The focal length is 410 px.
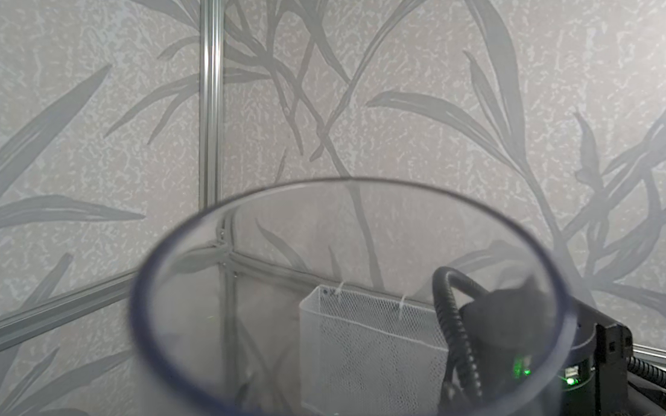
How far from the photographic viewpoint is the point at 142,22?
671 mm

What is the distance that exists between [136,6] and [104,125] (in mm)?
191

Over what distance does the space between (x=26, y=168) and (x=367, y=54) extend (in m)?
0.53

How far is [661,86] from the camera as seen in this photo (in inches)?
20.60

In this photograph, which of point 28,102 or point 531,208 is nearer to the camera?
point 28,102

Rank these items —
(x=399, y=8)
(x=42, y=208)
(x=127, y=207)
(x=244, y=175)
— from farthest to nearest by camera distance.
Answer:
(x=244, y=175) > (x=127, y=207) > (x=399, y=8) > (x=42, y=208)

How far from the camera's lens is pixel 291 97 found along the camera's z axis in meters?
0.76

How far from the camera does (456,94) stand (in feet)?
2.08

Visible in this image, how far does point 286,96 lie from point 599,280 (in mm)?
593

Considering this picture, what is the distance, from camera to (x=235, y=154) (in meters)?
0.84

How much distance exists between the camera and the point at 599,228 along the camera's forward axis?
1.921 feet

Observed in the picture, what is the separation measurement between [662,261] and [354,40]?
56.3cm

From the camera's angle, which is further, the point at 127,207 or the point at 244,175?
the point at 244,175

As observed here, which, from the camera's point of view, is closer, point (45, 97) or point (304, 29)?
point (45, 97)

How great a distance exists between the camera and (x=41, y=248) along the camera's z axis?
594 mm

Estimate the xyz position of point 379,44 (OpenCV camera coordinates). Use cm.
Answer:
(8.1, -26.2, 67.3)

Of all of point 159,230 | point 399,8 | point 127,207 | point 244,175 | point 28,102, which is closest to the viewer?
point 28,102

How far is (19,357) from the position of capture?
1.938ft

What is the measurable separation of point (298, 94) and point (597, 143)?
49.9 centimetres

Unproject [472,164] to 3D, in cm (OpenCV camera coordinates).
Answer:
(22.7, -6.7, 64.5)

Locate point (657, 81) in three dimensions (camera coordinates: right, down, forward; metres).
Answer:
(0.443, -0.163, 0.524)

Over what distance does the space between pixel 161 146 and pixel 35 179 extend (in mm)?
214

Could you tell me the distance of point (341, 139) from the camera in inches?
28.91
